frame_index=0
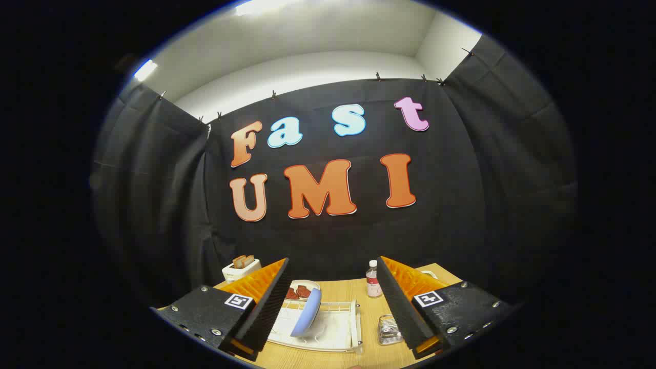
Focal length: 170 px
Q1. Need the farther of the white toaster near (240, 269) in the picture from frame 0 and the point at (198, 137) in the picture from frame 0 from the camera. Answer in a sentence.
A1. Comparing the point at (198, 137) in the picture from frame 0 and the white toaster near (240, 269) in the picture from frame 0, the more distant object is the point at (198, 137) in the picture from frame 0.

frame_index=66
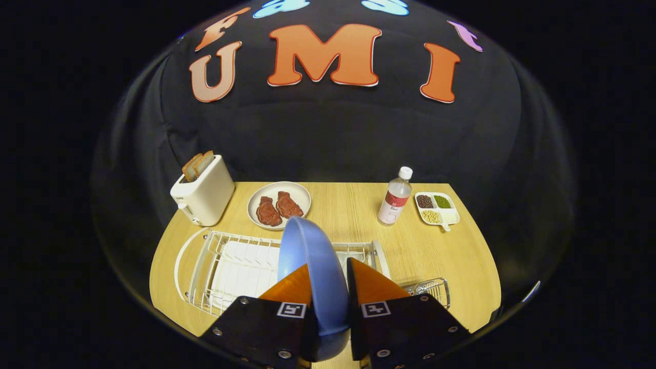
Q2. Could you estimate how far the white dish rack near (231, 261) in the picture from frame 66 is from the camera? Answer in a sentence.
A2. Measured from the camera, the white dish rack near (231, 261) in the picture from frame 66 is 31.5 centimetres away.

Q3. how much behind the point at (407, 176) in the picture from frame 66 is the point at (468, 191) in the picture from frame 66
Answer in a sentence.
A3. Taking the point at (407, 176) in the picture from frame 66 as the reference, the point at (468, 191) in the picture from frame 66 is farther away by 33.8 centimetres.

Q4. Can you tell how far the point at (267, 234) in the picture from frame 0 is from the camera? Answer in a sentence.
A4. The picture puts the point at (267, 234) in the picture from frame 0 at a depth of 84.0 centimetres.

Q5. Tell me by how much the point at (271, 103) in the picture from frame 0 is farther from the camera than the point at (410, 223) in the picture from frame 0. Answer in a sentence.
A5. The depth of the point at (271, 103) in the picture from frame 0 exceeds that of the point at (410, 223) in the picture from frame 0 by 19.8 centimetres.

